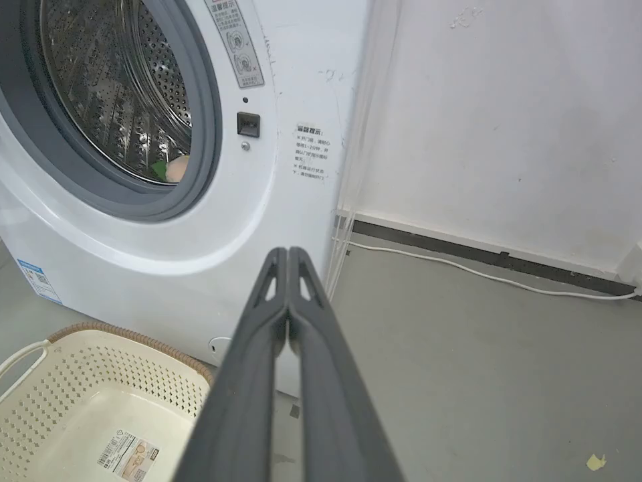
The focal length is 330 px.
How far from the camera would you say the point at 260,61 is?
270mm

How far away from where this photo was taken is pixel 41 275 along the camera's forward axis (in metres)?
0.575

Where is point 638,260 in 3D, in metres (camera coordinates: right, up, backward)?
(0.733, -0.046, -0.822)

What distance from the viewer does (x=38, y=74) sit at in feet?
1.323

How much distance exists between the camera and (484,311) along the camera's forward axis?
813mm

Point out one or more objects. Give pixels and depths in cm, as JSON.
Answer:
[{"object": "sticker", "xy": [128, 456], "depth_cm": 47.0}]

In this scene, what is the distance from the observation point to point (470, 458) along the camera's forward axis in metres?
0.563

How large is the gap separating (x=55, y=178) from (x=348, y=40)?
45.0 cm

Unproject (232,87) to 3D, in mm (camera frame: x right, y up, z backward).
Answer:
(-81, 141, -290)

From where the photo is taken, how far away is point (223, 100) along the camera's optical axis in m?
0.300

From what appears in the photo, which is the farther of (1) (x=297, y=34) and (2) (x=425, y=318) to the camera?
(2) (x=425, y=318)

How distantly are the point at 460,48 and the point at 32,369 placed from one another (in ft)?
3.038

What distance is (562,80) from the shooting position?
0.659m

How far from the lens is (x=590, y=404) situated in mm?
661

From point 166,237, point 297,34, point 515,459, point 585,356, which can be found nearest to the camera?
point 297,34

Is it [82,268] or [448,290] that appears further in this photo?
[448,290]

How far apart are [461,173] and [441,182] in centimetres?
4.6

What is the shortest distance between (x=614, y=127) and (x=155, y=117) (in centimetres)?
89.7
